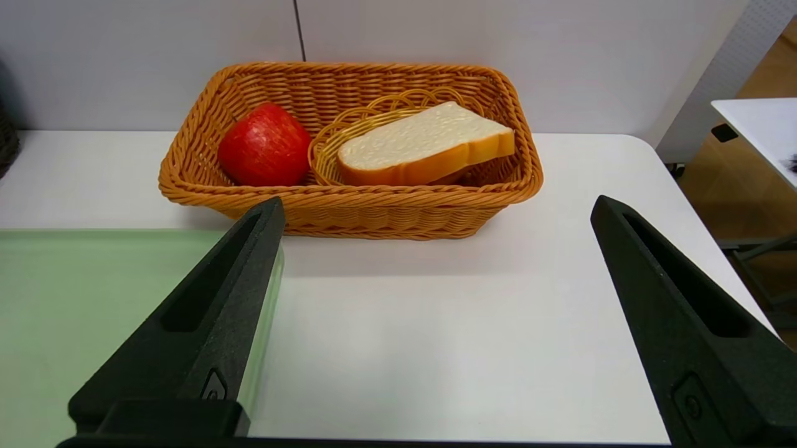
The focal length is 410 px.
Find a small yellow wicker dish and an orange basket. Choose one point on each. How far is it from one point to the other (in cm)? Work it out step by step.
Small yellow wicker dish: pixel (348, 130), depth ≈ 39.0 cm
Orange basket: pixel (374, 211), depth ≈ 32.7 cm
Offset across the image ≈ 8.6 cm
Depth offset = 39.0 − 32.7 = 6.3 cm
Straight-line distance = √(offset across the image² + depth offset²) = √(8.6² + 6.3²) = 10.7 cm
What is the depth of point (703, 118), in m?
1.28
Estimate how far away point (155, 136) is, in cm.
48.5
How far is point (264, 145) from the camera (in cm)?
33.5
